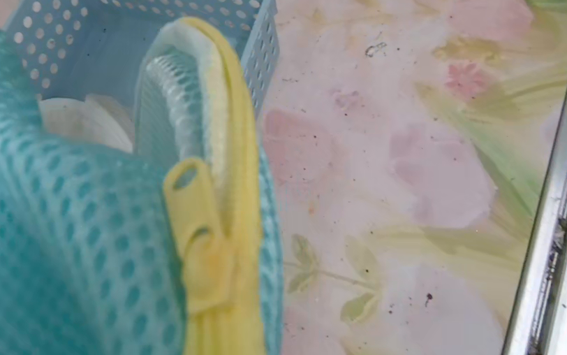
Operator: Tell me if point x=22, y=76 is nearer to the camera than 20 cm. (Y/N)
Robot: Y
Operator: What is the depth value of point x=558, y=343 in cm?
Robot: About 31.6 cm
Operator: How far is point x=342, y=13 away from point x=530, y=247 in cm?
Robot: About 21.4 cm
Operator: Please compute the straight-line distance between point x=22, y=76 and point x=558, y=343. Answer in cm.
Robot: About 32.8 cm
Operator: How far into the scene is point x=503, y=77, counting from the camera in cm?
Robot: About 36.6 cm
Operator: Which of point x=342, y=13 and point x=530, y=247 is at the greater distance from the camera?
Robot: Point x=342, y=13
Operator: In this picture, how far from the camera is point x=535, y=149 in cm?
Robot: About 34.8 cm
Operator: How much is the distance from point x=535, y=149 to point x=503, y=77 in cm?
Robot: About 5.5 cm
